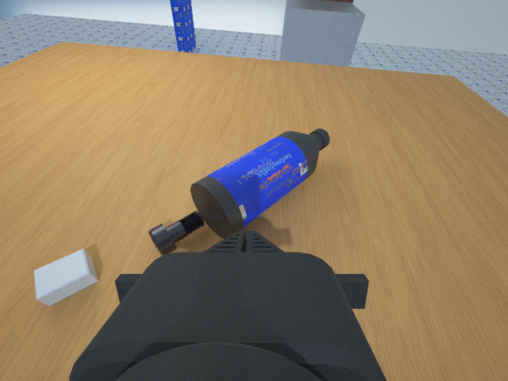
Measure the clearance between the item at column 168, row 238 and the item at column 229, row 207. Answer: 0.5 centimeters
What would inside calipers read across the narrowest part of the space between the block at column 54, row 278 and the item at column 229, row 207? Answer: 11.2 centimeters
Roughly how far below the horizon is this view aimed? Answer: 46 deg
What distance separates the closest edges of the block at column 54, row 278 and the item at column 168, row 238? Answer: 5.6 centimeters
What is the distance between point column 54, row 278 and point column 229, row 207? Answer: 16.3 centimeters
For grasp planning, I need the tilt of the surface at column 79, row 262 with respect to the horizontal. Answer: 1 deg
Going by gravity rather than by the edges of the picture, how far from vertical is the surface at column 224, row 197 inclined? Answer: 63 deg
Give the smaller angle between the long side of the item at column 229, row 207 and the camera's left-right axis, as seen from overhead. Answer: 45 deg
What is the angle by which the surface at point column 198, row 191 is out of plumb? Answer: 0 deg
